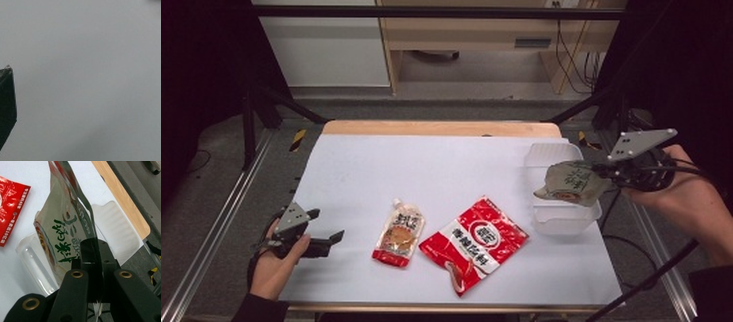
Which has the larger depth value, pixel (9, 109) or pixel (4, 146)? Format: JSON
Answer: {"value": "pixel (4, 146)"}
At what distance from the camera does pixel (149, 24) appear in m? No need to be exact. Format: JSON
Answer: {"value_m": 0.21}
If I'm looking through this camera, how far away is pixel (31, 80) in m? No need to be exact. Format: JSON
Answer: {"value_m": 0.18}
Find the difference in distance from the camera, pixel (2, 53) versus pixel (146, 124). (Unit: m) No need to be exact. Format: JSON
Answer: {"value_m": 0.05}
